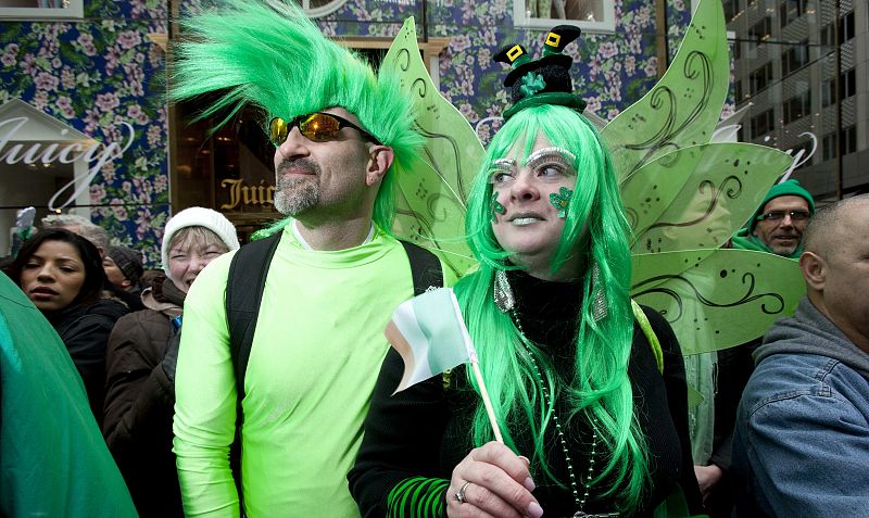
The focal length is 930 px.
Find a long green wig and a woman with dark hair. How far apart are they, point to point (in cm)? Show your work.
Long green wig: pixel (592, 336), depth ≈ 124.9 cm
Woman with dark hair: pixel (71, 301), depth ≈ 183.6 cm
Difference across the image ≈ 93.2 cm
Depth difference = 183.6 − 124.9 = 58.7 cm
Distance = √(difference across the image² + depth difference²) = √(93.2² + 58.7²) = 110.1 cm
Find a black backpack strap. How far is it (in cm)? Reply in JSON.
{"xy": [244, 326], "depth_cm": 138.6}
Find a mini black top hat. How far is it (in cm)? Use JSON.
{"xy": [541, 73], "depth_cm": 131.9}
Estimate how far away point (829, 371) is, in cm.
133.3
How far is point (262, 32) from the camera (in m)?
1.507
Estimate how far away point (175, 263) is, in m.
1.893
